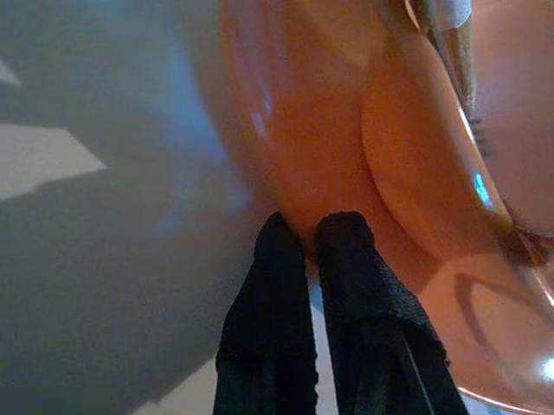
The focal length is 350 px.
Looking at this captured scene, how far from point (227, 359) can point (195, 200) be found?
4.6 cm

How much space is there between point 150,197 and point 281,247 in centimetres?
3.7

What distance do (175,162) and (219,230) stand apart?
0.022m

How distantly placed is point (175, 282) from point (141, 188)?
0.025 meters

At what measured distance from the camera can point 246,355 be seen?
0.200ft

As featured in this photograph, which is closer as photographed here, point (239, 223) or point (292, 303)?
point (292, 303)

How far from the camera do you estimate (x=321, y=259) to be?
0.265ft

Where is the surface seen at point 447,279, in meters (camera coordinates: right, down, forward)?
(0.056, 0.024, 0.118)

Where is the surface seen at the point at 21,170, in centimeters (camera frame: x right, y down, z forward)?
(-5.7, -0.9, 7.6)

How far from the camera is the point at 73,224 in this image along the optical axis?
0.258 ft

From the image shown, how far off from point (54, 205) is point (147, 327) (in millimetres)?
35

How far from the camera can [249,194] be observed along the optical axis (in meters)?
0.100

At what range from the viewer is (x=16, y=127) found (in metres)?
0.077

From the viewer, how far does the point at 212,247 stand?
3.66 inches

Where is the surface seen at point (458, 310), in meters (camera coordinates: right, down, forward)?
(0.061, 0.035, 0.120)

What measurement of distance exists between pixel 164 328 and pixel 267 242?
32mm

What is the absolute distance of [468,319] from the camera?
0.121 metres

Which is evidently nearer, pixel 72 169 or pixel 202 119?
pixel 72 169

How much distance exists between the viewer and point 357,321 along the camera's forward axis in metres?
0.063

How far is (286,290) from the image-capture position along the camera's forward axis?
0.069m
